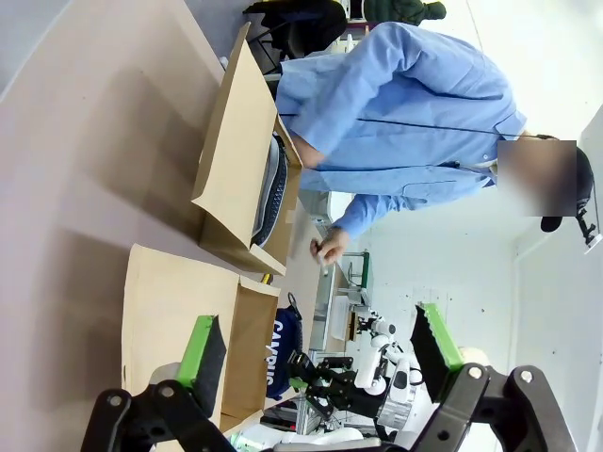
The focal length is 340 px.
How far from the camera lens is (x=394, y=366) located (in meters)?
0.549

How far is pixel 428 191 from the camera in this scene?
0.858 meters

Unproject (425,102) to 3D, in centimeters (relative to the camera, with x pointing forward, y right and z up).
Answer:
(68.9, 27.5, 28.6)

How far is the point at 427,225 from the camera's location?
3643mm

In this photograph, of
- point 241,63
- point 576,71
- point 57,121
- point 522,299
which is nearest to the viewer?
point 57,121

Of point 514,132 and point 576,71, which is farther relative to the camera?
point 576,71

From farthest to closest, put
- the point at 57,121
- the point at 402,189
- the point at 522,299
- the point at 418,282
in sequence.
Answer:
the point at 418,282 → the point at 522,299 → the point at 402,189 → the point at 57,121

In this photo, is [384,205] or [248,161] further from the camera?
[384,205]

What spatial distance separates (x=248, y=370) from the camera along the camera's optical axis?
52.2cm

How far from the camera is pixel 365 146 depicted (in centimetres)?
78.6

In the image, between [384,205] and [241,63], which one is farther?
[384,205]

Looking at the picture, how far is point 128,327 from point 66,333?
8.6 centimetres

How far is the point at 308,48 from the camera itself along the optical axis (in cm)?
223.7

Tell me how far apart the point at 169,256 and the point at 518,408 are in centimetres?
31.3

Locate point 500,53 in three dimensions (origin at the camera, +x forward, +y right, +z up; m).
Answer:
(1.933, 1.437, 1.283)

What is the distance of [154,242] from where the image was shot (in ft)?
1.331

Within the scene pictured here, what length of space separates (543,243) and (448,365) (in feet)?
10.886

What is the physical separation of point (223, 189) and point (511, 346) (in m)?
3.342

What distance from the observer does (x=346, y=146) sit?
801mm

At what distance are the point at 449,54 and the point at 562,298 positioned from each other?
8.020ft

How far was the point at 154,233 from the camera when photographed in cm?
40.5

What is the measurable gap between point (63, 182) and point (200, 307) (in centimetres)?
19.8

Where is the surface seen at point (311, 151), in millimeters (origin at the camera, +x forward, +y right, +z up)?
(712, 21, 170)
